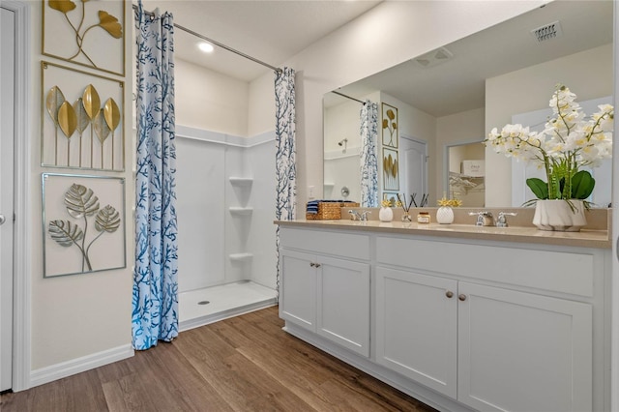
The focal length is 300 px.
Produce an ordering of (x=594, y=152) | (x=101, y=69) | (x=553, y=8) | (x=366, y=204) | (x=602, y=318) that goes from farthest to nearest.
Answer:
(x=366, y=204) → (x=101, y=69) → (x=553, y=8) → (x=594, y=152) → (x=602, y=318)

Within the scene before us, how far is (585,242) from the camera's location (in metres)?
1.03

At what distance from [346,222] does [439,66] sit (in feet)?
4.04

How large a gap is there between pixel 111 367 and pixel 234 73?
3.14 metres

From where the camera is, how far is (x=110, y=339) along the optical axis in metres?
1.92

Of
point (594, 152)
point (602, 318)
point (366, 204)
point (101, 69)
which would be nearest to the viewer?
point (602, 318)

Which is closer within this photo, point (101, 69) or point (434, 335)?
point (434, 335)

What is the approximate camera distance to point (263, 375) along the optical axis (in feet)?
5.74

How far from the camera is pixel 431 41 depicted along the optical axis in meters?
2.01

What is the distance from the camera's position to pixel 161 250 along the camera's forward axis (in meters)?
2.21

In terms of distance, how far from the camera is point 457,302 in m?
1.36

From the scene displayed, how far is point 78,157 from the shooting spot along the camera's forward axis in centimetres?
180

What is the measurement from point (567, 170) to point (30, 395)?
293 cm

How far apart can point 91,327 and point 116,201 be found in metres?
0.80

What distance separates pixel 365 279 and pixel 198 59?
2977 millimetres

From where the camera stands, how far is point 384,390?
163cm

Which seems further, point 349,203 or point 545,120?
point 349,203

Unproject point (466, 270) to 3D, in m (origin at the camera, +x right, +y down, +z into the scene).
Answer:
(0.71, 0.29, 1.33)

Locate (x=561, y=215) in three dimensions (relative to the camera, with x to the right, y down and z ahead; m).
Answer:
(1.13, 0.04, 1.33)

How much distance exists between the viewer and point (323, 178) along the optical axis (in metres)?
2.80

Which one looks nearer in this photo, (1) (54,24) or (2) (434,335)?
(2) (434,335)

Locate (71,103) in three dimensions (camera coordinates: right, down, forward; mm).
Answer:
(-1430, -612, 1780)

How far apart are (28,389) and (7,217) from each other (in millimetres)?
955
